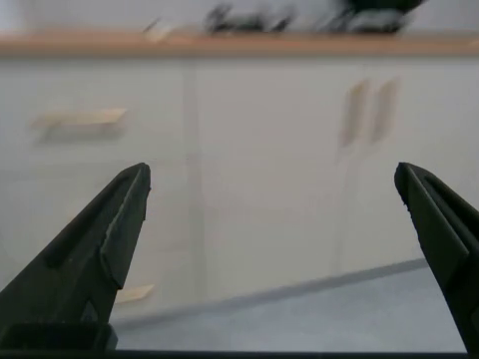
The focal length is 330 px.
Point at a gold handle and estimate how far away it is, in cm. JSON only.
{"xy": [386, 96], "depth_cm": 80.7}
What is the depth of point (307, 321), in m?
1.008
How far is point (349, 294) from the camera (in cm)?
110.3
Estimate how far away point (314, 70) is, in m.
0.714
